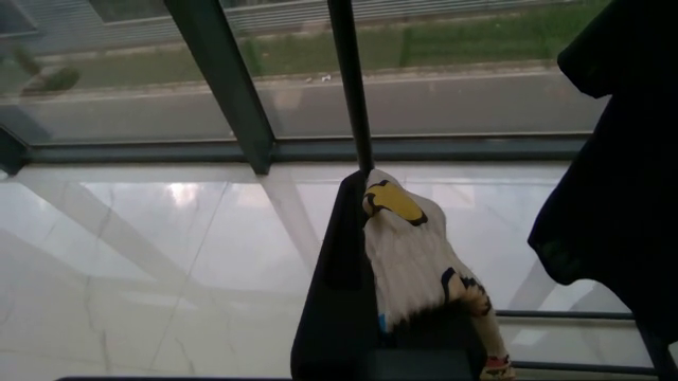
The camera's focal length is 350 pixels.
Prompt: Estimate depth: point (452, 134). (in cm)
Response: 152.8

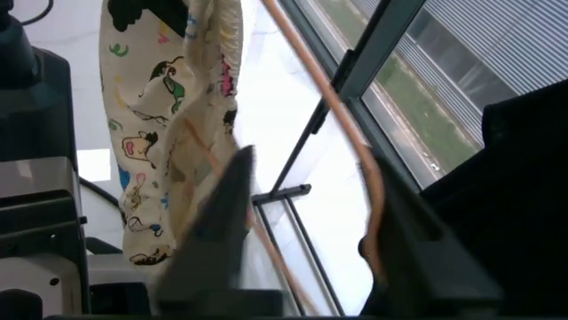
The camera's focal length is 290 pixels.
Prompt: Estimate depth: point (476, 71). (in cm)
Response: 129.7

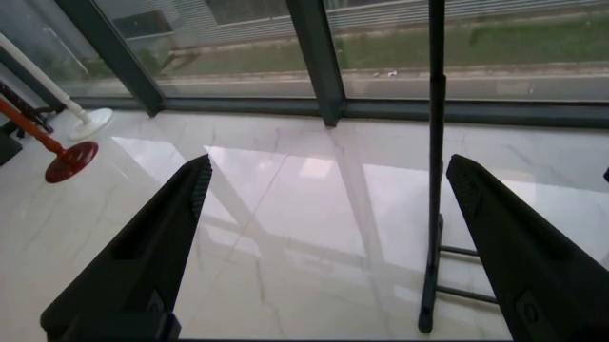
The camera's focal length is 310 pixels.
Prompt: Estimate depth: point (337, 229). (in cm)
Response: 130.3

